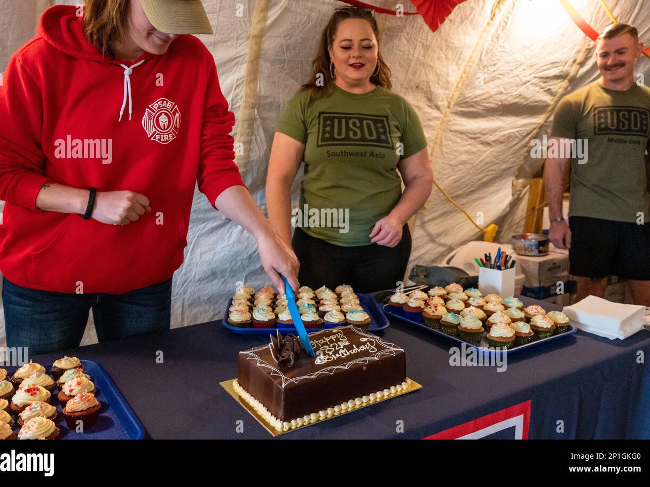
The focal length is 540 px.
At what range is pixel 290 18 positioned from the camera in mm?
2446

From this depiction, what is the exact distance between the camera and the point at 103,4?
4.42 feet

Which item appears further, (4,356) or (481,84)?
(481,84)

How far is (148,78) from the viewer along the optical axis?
4.78 ft

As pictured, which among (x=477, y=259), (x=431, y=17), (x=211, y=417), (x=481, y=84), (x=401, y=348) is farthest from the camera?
(x=481, y=84)

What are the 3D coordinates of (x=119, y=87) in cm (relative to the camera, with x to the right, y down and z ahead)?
(-54, -41, 141)

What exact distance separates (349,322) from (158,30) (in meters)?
0.97

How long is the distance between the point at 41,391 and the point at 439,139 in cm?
272

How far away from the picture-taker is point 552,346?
61.5 inches

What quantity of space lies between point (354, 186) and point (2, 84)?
1276mm

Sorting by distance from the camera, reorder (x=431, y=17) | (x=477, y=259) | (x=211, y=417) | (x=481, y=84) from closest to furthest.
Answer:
(x=211, y=417) < (x=477, y=259) < (x=431, y=17) < (x=481, y=84)

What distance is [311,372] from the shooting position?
119cm

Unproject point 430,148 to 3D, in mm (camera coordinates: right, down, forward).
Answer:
(649, -587, 3318)

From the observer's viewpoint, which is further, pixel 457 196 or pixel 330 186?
pixel 457 196

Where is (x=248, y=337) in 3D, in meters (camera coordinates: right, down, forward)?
(-0.23, 0.28, 1.60)

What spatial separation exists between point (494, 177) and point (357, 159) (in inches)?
77.5

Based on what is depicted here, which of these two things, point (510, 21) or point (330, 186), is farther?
point (510, 21)

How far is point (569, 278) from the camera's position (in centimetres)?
375

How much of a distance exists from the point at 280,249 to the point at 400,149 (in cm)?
111

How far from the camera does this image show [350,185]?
219cm

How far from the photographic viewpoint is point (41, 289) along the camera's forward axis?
1429 millimetres

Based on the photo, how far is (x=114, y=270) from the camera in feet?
4.75
